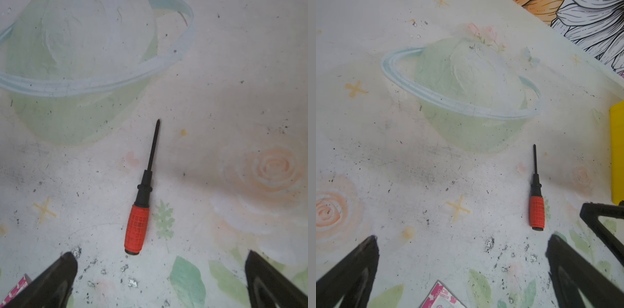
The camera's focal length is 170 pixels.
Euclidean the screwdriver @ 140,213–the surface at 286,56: 18.8 centimetres
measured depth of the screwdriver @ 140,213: 16.0 centimetres
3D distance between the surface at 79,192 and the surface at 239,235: 16.9 centimetres
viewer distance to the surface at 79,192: 19.4 centimetres
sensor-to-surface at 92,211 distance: 18.8 centimetres
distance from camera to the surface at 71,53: 20.9 centimetres
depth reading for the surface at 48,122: 21.0 centimetres
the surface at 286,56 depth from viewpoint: 15.5 centimetres
